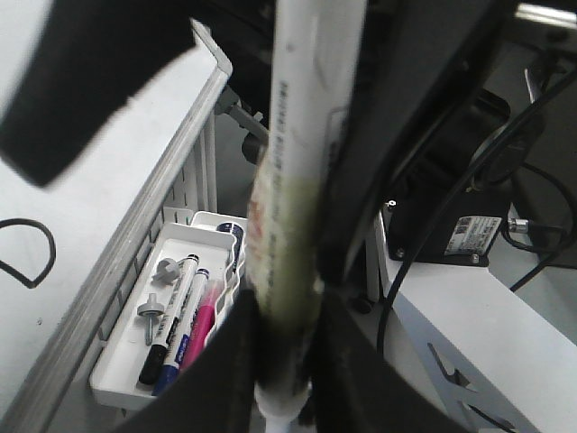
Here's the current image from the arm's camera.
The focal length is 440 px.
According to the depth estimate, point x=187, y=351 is 0.410 meters from the camera.
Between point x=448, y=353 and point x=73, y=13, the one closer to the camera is point x=73, y=13.
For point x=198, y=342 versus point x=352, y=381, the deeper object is point x=198, y=342.
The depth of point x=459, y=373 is 0.420 meters.
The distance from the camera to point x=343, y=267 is 0.088 meters.
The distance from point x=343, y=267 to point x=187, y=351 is 0.361 meters.
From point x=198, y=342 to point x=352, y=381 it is 0.370 meters.
